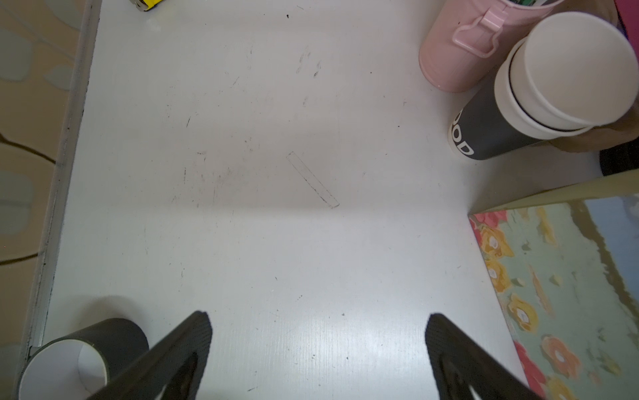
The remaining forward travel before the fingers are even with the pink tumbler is 8 inches.
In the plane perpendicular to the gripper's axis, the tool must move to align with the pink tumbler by 6 inches right and 5 inches up.
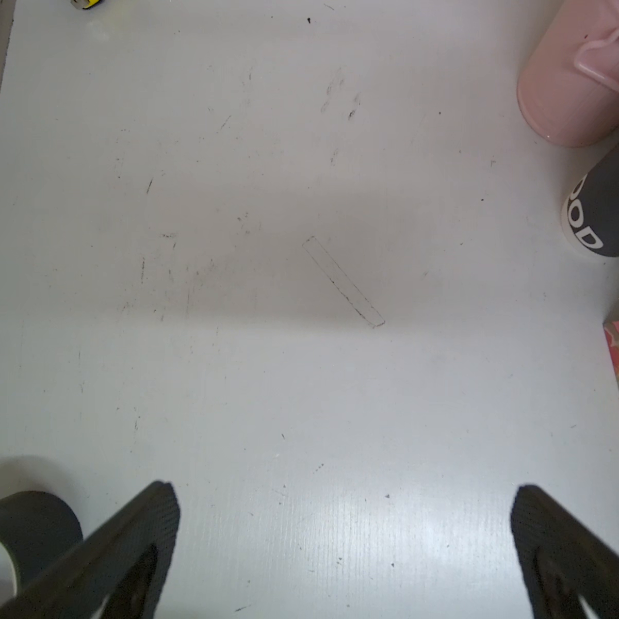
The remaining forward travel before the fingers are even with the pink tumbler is 8 inches.
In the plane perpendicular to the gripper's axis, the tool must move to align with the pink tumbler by 7 inches right and 5 inches up.
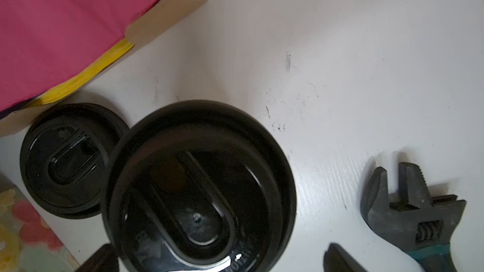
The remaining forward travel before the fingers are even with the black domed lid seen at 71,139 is 4 inches.
